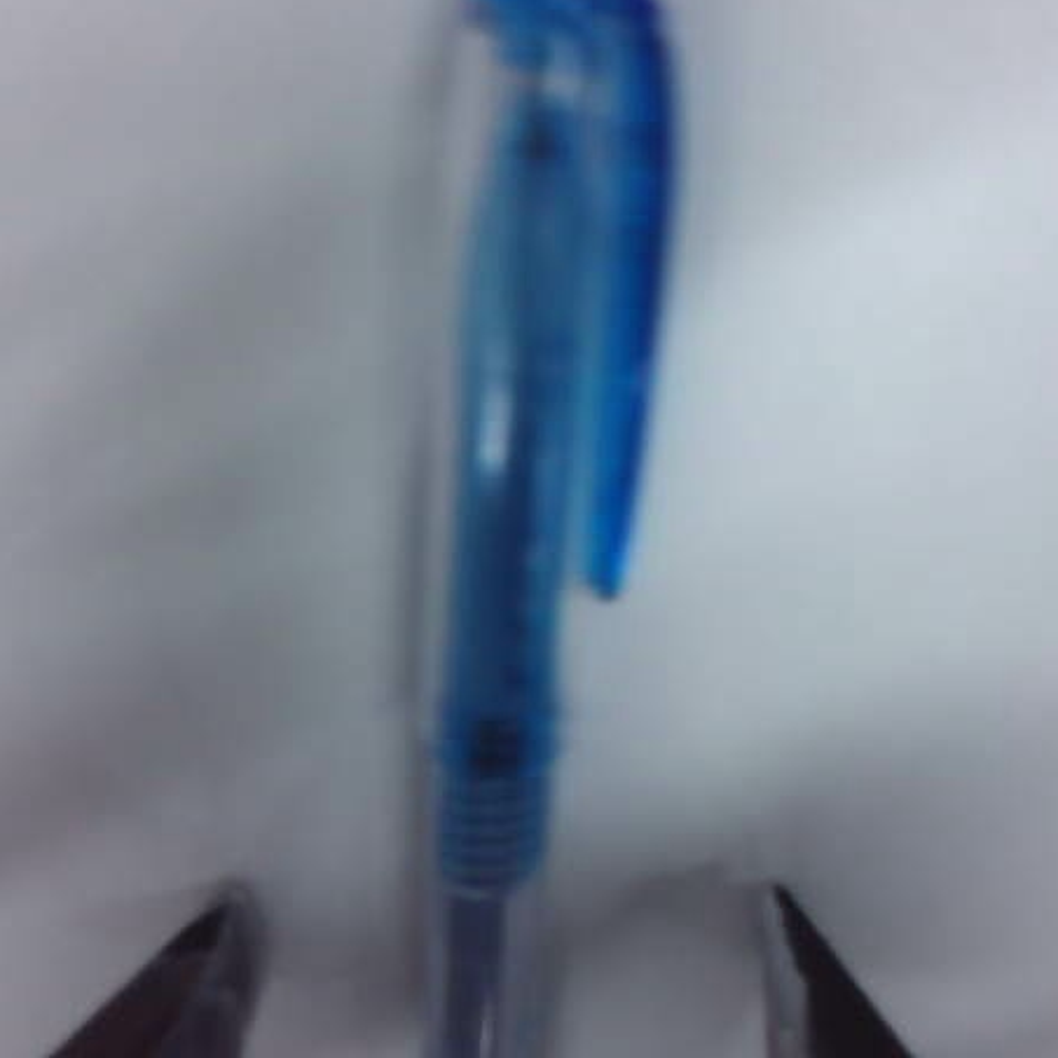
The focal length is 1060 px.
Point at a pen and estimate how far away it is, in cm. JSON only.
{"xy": [562, 260], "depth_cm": 7.8}
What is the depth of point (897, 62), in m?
0.076
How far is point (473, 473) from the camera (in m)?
0.083
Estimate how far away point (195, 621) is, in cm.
9.5
